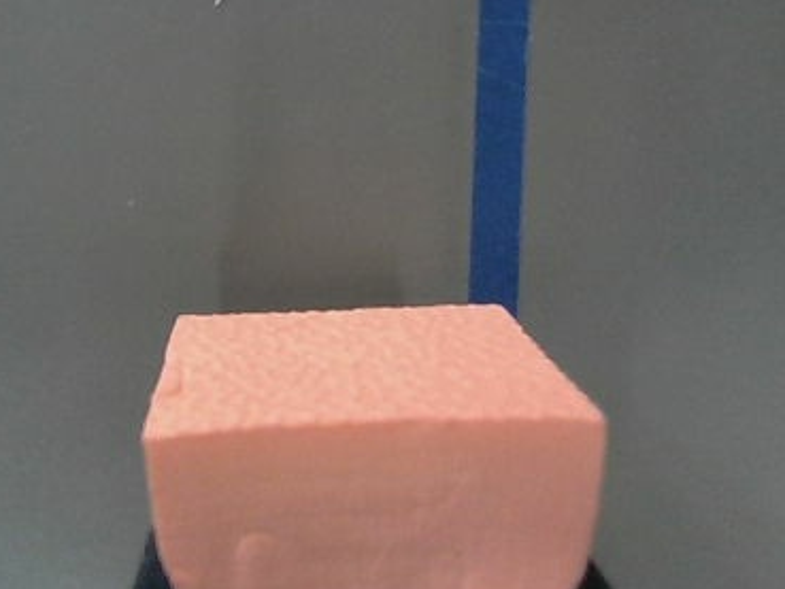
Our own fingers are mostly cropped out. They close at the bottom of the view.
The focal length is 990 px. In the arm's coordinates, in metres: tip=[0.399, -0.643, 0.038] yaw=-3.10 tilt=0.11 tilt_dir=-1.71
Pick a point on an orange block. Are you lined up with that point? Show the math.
Orange block: pixel (377, 479)
Going straight down, the gripper lands at: (358, 578)
Gap right in the picture ~ 0.000 m
Gap up in the picture ~ 0.023 m
Picture right, in the arm's axes = (cos(yaw), sin(yaw)) = (cos(-3.10), sin(-3.10)) = (-0.999, -0.042)
Picture up, in the arm's axes = (-sin(yaw), cos(yaw)) = (0.042, -0.999)
Move = gap right * picture right + gap up * picture up = 0.000 * (-0.999, -0.042) + 0.023 * (0.042, -0.999) = (0.001, -0.023) m
Goal = tip + move = (0.399, -0.643) + (0.001, -0.023) = (0.400, -0.666) m
Length of the move = sqrt(0.001**2 + (-0.023)**2) = 0.023 m
Lined up (within 0.02 m)? 0.023 >= 0.02, so no
